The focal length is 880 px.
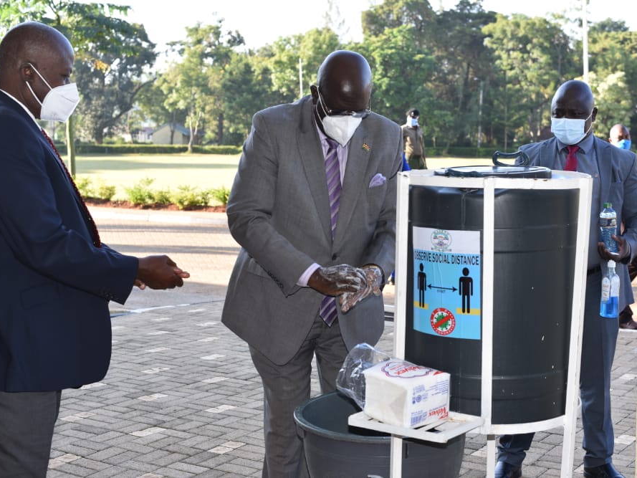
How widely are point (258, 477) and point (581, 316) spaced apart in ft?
8.47

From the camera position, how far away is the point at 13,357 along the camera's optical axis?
299cm

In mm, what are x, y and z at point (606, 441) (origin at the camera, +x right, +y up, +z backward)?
(1526, -1074, -4615)

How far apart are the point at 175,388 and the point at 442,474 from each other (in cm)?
398

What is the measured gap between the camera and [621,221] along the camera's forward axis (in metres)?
4.69

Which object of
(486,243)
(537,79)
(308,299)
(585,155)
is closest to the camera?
(486,243)

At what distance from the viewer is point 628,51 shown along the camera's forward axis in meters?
69.6

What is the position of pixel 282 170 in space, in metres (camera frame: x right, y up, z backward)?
(-0.15, 0.28, -3.66)

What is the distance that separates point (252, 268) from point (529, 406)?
1444 millimetres

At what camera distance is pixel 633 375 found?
276 inches

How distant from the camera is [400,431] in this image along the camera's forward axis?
2.61 meters

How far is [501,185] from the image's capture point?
2672 millimetres

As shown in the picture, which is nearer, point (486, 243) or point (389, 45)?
point (486, 243)

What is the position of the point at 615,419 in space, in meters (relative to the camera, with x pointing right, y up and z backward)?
(1.99, -1.21, -5.83)

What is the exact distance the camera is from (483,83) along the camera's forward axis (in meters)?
78.5

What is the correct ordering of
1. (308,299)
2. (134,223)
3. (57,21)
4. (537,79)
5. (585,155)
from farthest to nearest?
1. (537,79)
2. (57,21)
3. (134,223)
4. (585,155)
5. (308,299)

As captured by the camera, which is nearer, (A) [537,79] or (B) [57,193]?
(B) [57,193]

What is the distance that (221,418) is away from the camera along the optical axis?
5.97m

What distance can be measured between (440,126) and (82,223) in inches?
3003

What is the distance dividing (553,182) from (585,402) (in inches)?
90.2

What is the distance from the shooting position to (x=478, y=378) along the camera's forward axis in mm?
2776

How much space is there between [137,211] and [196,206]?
1557 millimetres

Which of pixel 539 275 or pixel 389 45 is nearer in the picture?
pixel 539 275
